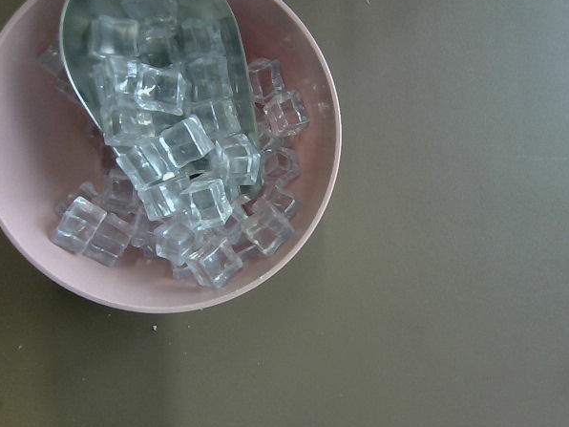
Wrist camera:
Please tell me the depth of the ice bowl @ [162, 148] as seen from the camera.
25.0 cm.
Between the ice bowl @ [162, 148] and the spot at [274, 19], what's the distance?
10.0 cm.
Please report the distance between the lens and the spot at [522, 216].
36.2 cm.
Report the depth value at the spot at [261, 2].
25.4 cm.
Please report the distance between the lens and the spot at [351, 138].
34.9 cm.
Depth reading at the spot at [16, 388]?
32.8 cm.
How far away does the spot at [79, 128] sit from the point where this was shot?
30.6 cm.
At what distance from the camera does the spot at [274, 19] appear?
25.9 cm.
